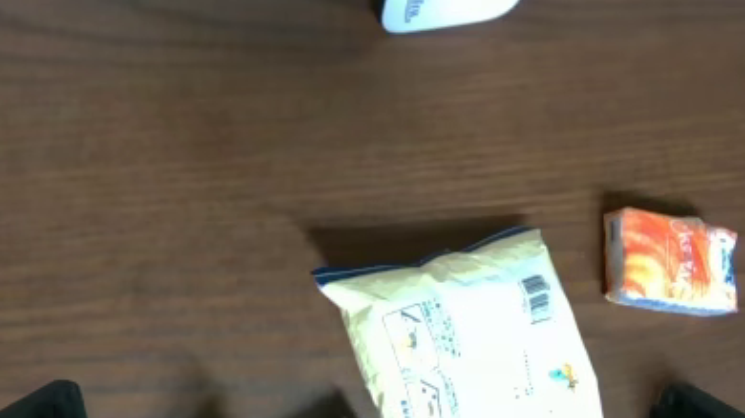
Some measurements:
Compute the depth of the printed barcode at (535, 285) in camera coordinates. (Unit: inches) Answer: 12.4
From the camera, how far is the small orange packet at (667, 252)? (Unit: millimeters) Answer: 344
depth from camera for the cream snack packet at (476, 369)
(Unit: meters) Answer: 0.294
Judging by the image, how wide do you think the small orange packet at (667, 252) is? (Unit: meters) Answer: 0.068
